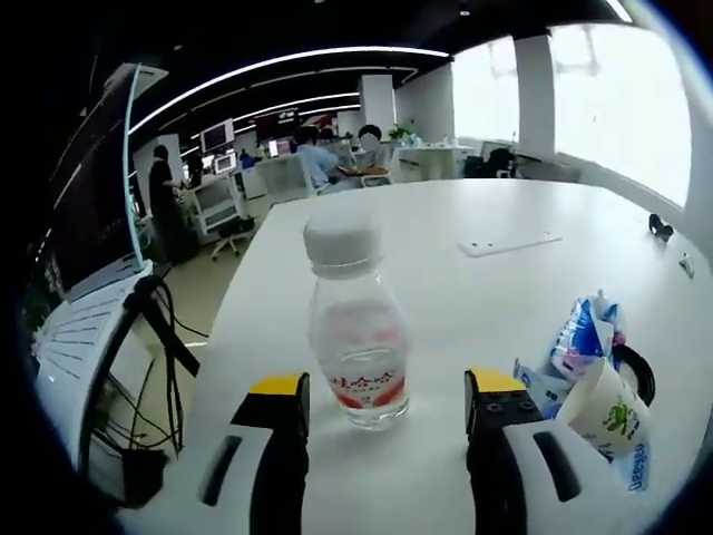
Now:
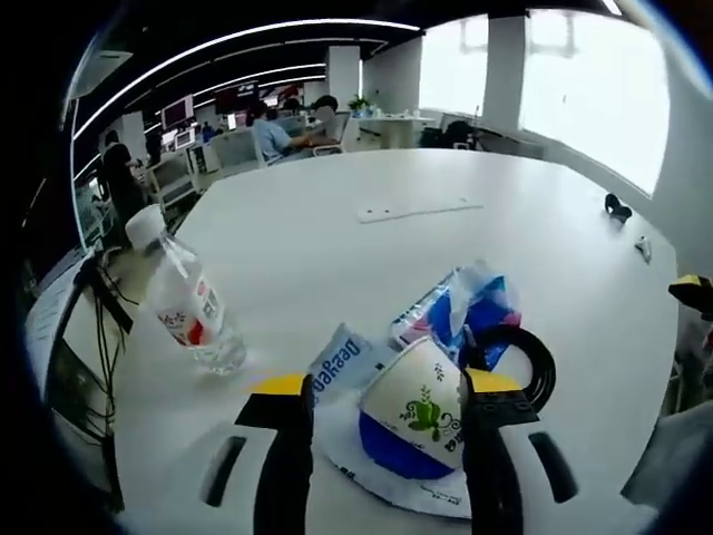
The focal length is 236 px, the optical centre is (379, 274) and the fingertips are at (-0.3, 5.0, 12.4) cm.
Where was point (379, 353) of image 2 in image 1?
[545, 382]
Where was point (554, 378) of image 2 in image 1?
[654, 385]
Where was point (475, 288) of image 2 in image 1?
[599, 316]
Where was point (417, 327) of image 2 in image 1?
[569, 355]
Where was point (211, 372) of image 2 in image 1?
[357, 427]
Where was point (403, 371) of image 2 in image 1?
[604, 390]
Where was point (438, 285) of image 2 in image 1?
[571, 317]
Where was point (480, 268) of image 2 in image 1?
[601, 297]
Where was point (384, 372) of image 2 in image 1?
[586, 395]
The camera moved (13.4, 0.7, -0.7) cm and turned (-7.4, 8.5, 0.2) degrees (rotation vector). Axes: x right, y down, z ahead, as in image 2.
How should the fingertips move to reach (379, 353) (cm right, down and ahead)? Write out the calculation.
In image 1: (545, 382)
Lens distortion: too large to triangulate
Depth ≈ 21.4 cm
Right of the camera ≈ 0.0 cm
Down from the camera ≈ 7.4 cm
Offset = (right, down, depth) - fingertips = (0.0, 7.4, 21.4) - (-0.3, 5.0, 12.4) = (0.3, 2.4, 9.0) cm
Is that point where the fingertips would close? no
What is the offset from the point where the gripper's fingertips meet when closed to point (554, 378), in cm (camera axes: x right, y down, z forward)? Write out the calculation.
In image 1: (654, 385)
Lens distortion: too large to triangulate
Depth ≈ 17.6 cm
Right of the camera ≈ 18.0 cm
Down from the camera ≈ 10.6 cm
Offset = (right, down, depth) - fingertips = (18.0, 10.6, 17.6) - (-0.3, 5.0, 12.4) = (18.3, 5.6, 5.2) cm
Is that point where the fingertips would close? no
